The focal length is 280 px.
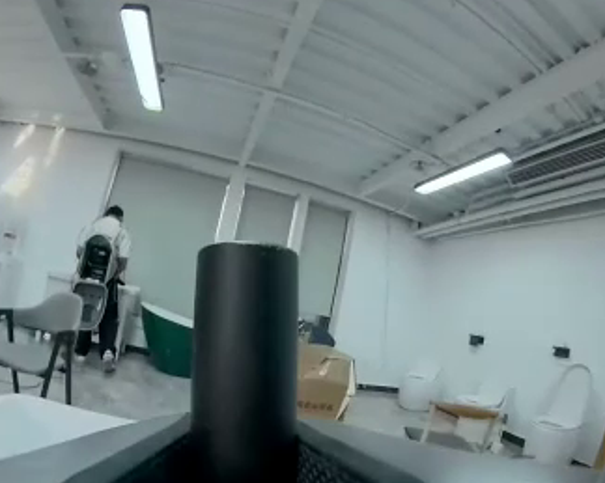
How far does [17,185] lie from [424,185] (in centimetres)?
500.3

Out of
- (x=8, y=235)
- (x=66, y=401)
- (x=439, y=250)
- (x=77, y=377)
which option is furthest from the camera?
(x=439, y=250)

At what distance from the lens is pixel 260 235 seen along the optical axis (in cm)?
384.6

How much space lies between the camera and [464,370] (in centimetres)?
343.5

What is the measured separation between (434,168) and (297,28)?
7.529 feet

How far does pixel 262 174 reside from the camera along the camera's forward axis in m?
3.888

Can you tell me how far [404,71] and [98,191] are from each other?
350.7 cm

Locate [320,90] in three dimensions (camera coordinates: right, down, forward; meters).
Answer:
(0.201, -1.374, 2.497)

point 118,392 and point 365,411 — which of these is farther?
point 365,411

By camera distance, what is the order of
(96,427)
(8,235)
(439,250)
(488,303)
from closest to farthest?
(96,427) → (8,235) → (488,303) → (439,250)

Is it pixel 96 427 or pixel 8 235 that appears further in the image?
pixel 8 235

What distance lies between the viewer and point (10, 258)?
2.224m

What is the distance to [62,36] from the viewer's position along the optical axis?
1566mm

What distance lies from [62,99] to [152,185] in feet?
5.243

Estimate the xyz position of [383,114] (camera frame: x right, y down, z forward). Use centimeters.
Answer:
(80.7, -121.8, 269.4)

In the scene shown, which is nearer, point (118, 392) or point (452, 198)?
point (118, 392)

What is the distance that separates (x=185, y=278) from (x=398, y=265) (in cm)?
316.9

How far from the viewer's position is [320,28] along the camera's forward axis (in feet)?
6.091

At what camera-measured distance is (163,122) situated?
3.100 metres

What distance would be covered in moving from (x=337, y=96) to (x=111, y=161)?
280.0cm

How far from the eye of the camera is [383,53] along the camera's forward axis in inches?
78.53

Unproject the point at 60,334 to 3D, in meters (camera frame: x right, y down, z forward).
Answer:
(-1.123, 0.429, 0.973)

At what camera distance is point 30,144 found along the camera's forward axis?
103.79 inches
